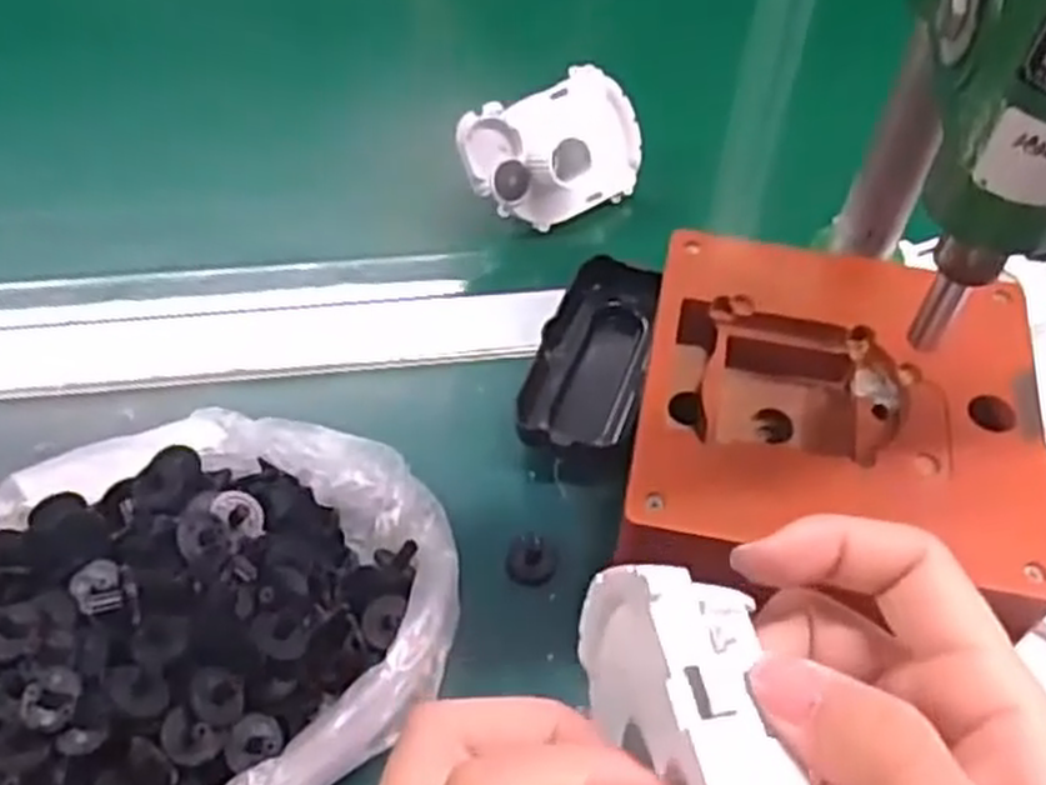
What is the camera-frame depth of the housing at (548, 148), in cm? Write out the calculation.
Edges: (471, 186), (636, 115)
Real size parallel to the image plane ≈ 9.5 cm
Size in pixels = √((636 - 471)² + (186 - 115)²) = 180 px
Focal length ≈ 990 px
Depth = focal length × real size / size in pixels = 990 × 9.5 / 180 = 52.2 cm
